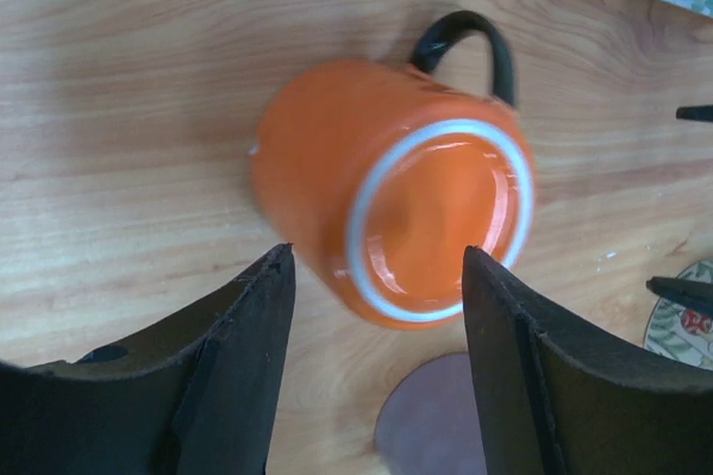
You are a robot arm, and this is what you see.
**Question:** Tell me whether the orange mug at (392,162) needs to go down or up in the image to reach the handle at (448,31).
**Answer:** up

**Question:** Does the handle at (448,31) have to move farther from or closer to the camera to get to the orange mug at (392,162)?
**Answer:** closer

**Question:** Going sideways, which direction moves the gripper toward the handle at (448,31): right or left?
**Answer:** right

